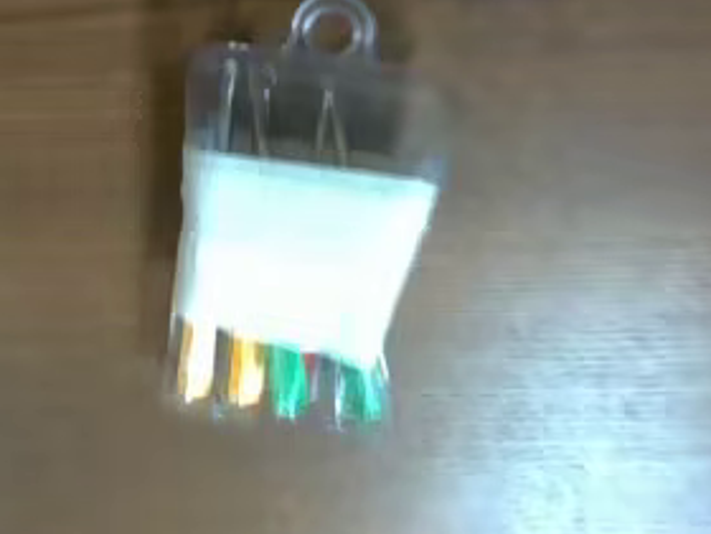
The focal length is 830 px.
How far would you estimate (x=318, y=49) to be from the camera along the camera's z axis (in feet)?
0.721

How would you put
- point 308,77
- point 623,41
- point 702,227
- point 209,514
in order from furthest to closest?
1. point 209,514
2. point 702,227
3. point 623,41
4. point 308,77

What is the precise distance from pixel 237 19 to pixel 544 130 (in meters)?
0.095

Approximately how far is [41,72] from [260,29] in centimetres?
6.4

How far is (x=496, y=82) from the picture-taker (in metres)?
0.244

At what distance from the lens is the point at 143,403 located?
26.9cm

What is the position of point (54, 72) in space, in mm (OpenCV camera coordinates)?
(-87, -56, 229)

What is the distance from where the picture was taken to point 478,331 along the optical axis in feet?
0.891

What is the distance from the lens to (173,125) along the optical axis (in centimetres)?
23.9

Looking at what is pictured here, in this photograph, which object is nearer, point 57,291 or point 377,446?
point 57,291

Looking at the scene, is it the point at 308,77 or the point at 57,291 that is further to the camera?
the point at 57,291

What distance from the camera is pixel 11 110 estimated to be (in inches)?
9.10

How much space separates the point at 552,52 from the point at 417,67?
0.038 m

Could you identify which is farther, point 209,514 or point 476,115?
point 209,514

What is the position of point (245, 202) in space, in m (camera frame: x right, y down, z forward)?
(-0.029, -0.017, 0.212)

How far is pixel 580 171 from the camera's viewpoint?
10.07 inches

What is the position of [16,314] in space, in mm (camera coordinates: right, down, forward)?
(-109, 15, 253)

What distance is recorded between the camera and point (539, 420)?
286 mm

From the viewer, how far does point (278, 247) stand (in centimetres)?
21.6

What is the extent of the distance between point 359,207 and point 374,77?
0.126ft

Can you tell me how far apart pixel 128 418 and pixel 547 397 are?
0.140m

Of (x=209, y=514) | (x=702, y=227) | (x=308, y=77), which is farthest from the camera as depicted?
(x=209, y=514)

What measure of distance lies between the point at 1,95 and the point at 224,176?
0.076 metres
